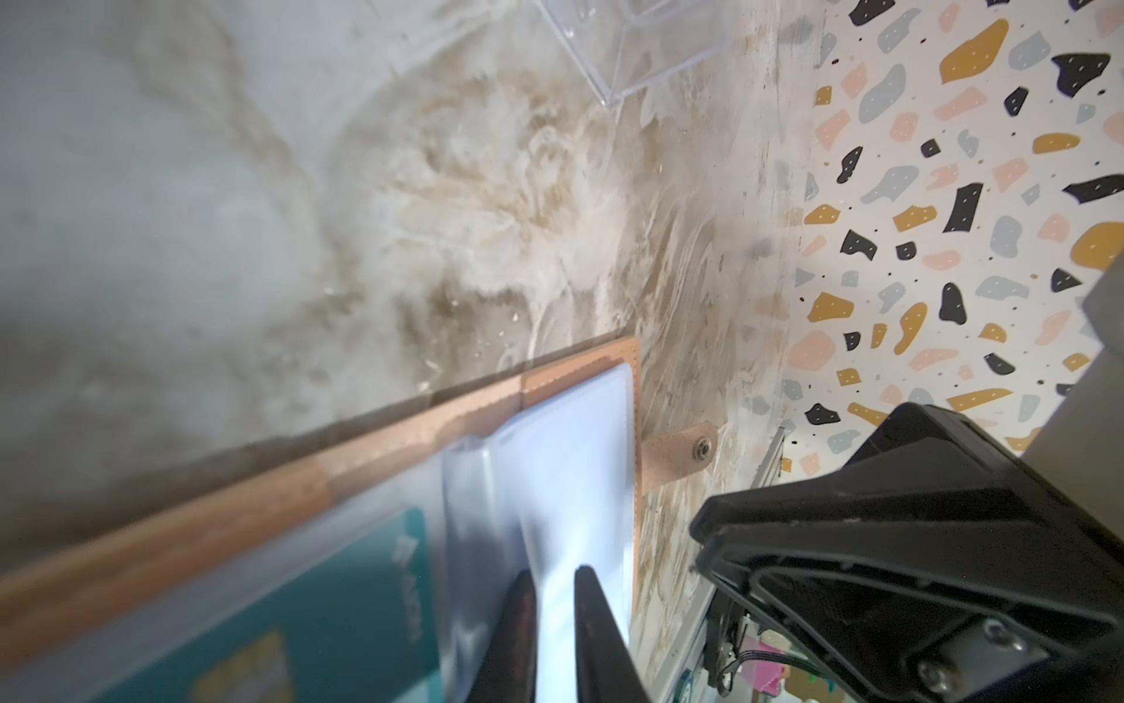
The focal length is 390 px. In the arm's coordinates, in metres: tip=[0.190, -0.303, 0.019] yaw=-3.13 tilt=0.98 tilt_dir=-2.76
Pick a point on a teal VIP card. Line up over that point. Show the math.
Teal VIP card: pixel (333, 608)
Spot straight below the gripper: (517, 580)
Offset right in the image ≈ -0.047 m
Offset up in the image ≈ 0.027 m (measured parallel to the ground, though from here the point appears below the landing spot)
Image right, in the arm's axes = (cos(yaw), sin(yaw)) = (cos(-3.13), sin(-3.13)) = (-1.000, -0.012)
Image up, in the arm's axes = (-sin(yaw), cos(yaw)) = (0.012, -1.000)
Move = offset right · image right + offset up · image up = -0.047 · (-1.000, -0.012) + 0.027 · (0.012, -1.000) = (0.047, -0.026) m
Goal = tip + move = (0.190, -0.303) + (0.047, -0.026) = (0.237, -0.329) m
Distance to move = √(0.047² + (-0.026)²) = 0.054 m
Lined up already (within 0.02 m)? 0.054 ≥ 0.02, so no
